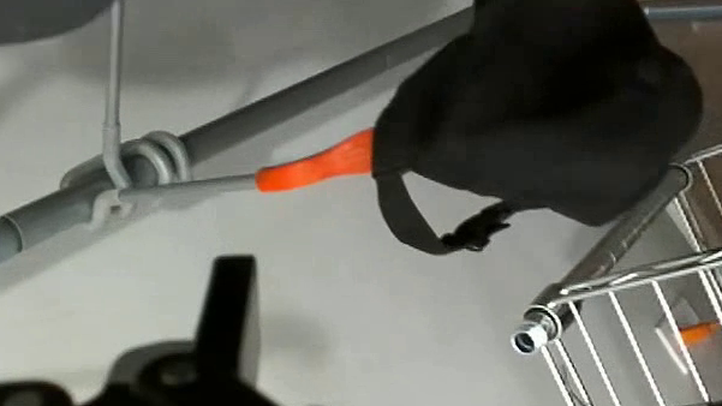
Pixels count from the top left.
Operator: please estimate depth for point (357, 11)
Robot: 119.0 cm
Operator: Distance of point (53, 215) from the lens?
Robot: 60.8 cm
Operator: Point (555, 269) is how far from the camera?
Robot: 122.3 cm
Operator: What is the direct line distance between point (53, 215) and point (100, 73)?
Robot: 30.2 cm
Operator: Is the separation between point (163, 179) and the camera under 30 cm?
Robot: no
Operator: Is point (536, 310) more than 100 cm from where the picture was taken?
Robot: no
